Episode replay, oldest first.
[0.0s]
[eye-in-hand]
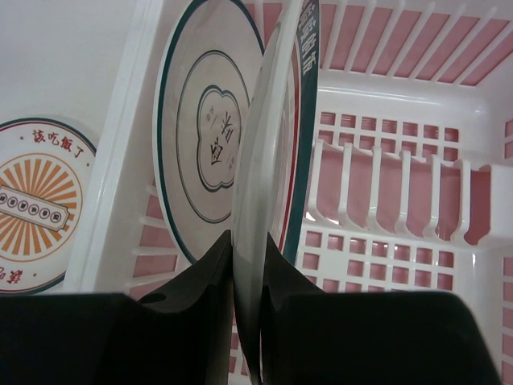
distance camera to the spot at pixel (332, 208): 29.2 cm
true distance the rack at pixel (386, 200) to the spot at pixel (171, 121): 20.9 cm
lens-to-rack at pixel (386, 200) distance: 28.8 cm
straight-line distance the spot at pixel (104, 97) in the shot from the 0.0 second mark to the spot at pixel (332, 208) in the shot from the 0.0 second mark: 26.3 cm
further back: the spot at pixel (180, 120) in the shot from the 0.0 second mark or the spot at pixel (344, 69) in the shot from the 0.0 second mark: the spot at pixel (344, 69) in the shot from the 0.0 second mark
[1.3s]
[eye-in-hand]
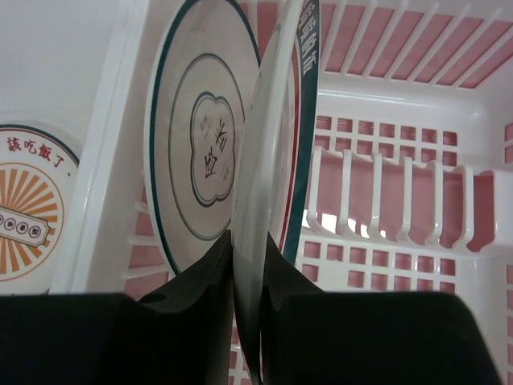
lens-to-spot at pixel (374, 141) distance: 29.4 cm
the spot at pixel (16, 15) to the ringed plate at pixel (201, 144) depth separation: 14.3 cm
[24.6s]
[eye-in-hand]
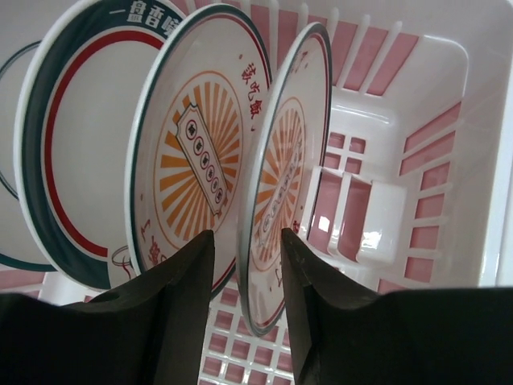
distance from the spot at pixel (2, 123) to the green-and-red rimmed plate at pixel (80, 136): 5.2 cm
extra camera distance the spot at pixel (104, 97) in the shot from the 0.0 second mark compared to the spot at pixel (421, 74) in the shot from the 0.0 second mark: 5.7 cm
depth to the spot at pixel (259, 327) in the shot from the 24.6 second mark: 16.2 cm
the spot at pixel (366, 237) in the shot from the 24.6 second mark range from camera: 23.1 cm
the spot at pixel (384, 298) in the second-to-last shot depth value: 3.3 cm
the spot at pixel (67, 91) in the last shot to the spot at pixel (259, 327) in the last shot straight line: 14.7 cm
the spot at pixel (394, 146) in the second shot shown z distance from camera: 29.3 cm
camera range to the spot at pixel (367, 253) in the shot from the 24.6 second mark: 23.0 cm
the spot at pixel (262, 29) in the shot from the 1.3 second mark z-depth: 23.2 cm
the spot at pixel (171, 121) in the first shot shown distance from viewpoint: 16.2 cm
